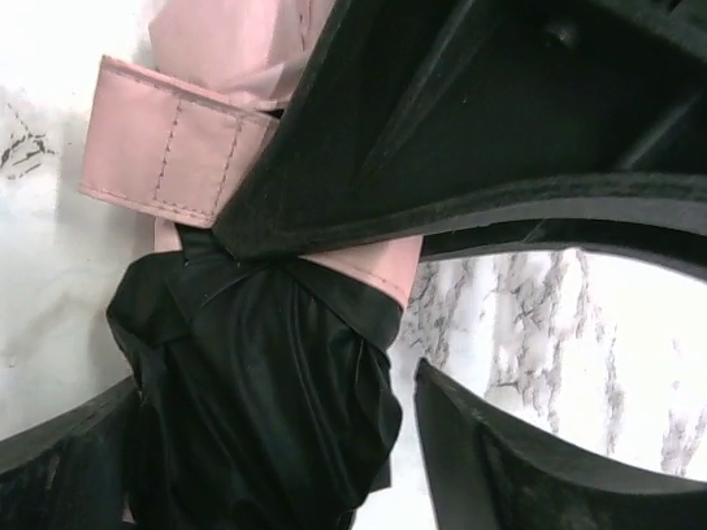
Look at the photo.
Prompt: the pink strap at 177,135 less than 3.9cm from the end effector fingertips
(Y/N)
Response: N.

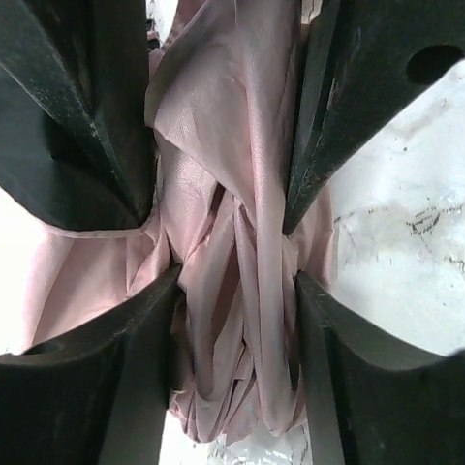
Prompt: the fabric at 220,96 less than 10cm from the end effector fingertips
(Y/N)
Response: Y.

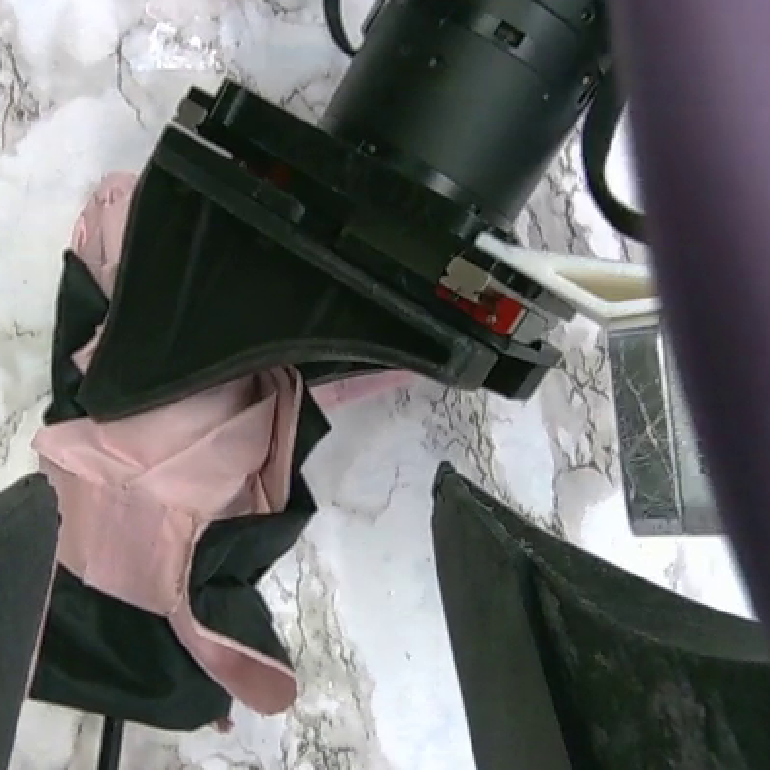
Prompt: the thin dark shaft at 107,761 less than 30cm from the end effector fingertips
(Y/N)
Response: Y.

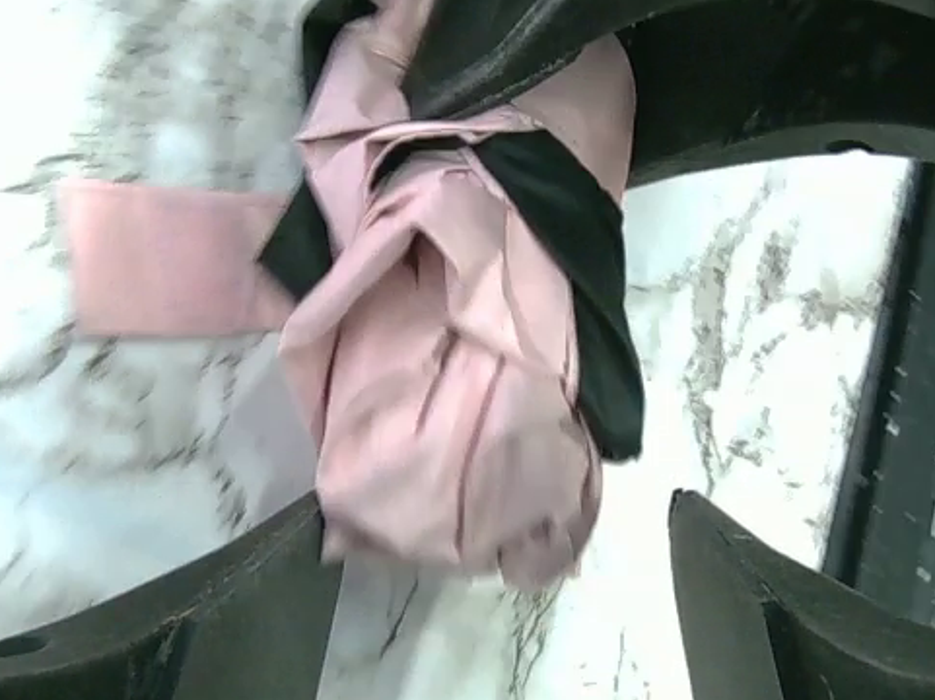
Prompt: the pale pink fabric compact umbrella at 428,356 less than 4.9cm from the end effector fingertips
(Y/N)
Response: Y.

